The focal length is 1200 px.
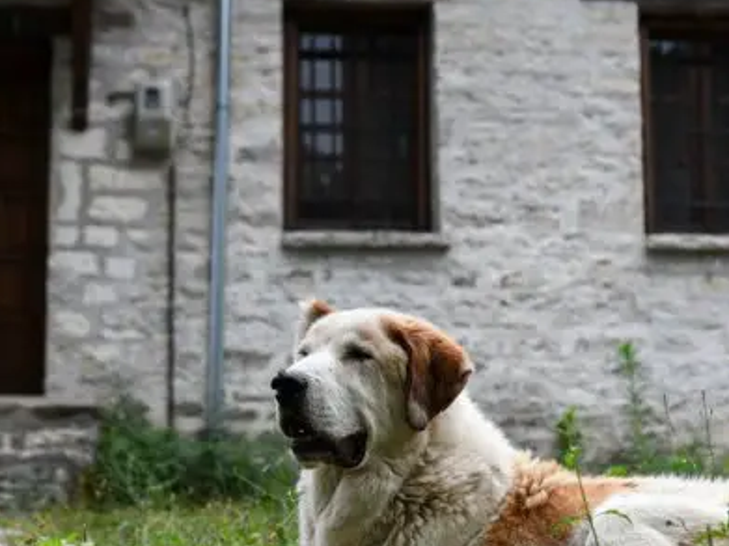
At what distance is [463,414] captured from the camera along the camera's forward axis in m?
3.36

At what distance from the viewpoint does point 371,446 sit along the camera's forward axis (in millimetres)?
3102

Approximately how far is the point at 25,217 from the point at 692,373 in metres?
4.94

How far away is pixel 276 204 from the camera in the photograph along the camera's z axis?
27.9 feet

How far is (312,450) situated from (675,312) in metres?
6.09

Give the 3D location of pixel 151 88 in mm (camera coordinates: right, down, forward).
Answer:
(-1455, -1261, 8266)

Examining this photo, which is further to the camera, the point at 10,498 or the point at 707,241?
the point at 707,241

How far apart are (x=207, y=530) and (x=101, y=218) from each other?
4.00 meters

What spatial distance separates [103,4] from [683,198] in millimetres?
4465

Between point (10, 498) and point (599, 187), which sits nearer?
point (10, 498)

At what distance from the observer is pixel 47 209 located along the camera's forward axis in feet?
28.7

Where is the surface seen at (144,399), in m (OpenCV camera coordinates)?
(-1.51, 0.87, 8.20)

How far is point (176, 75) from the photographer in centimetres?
862

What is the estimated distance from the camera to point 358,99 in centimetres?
895

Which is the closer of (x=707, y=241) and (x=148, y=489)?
(x=148, y=489)

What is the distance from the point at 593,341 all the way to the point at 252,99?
297 cm

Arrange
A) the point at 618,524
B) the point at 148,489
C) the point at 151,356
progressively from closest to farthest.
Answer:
1. the point at 618,524
2. the point at 148,489
3. the point at 151,356

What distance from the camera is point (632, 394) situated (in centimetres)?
841

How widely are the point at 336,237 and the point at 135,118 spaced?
1.63 meters

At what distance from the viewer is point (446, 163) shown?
868 centimetres

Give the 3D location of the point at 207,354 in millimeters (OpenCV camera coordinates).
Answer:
(-1077, 564, 8245)

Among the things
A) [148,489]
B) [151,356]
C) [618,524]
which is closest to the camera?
[618,524]

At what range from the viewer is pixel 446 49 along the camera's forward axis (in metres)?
8.79
